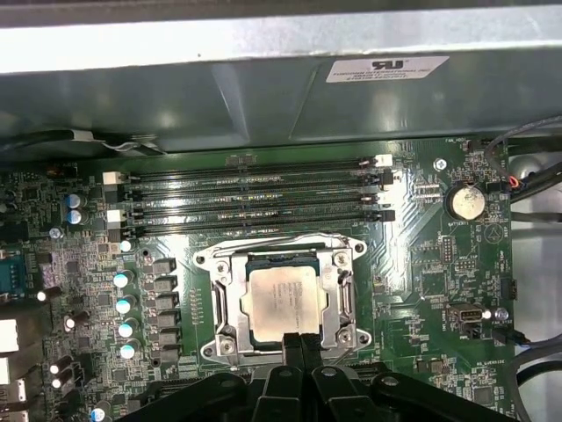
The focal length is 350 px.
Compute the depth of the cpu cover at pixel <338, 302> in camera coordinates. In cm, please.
20.3 cm, roughly.

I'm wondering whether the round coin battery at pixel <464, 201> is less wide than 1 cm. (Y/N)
N

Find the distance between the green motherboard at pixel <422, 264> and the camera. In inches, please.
8.3 in or so.

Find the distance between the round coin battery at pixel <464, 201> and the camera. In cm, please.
About 20.4 cm.

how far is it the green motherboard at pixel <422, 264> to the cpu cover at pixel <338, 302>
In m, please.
About 0.057 m apart.

